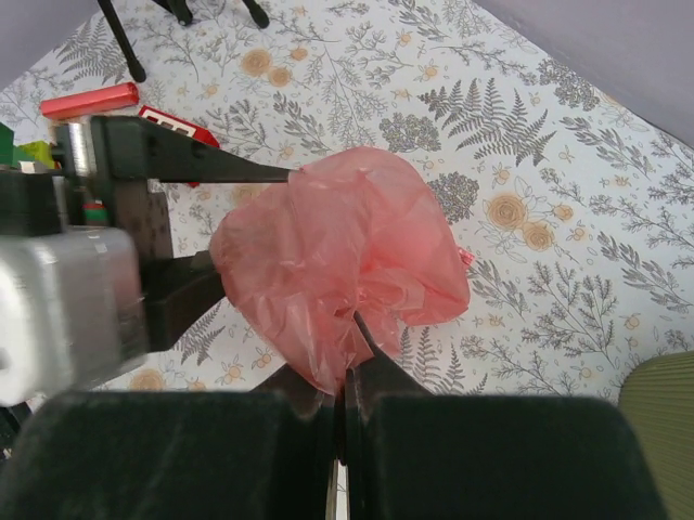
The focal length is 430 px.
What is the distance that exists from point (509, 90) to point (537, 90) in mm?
31

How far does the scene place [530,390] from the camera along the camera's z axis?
0.41 meters

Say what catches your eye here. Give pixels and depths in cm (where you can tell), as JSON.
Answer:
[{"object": "bag", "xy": [347, 244]}, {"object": "red stick block", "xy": [90, 100], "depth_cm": 52.9}]

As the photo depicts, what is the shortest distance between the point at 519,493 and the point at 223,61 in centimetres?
61.2

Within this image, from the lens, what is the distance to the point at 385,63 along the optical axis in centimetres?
51.5

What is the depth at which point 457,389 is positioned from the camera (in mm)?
415

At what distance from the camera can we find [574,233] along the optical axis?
438 mm

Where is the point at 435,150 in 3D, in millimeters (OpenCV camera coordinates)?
(99, -129, 479)

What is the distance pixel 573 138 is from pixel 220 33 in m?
0.46

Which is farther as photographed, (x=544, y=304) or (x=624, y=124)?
(x=624, y=124)

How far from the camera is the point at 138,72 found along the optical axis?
21.14 inches

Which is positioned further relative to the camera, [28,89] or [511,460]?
[28,89]

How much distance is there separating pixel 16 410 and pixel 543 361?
1.850 feet

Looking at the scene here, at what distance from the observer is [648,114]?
46.3 cm

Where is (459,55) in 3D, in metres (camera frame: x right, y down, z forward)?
(0.134, -0.250, 0.506)

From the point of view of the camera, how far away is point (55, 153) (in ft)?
0.51

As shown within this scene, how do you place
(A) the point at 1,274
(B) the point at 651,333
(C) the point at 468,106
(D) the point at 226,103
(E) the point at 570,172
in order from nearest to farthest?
(A) the point at 1,274 < (B) the point at 651,333 < (E) the point at 570,172 < (C) the point at 468,106 < (D) the point at 226,103

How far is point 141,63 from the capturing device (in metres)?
0.56
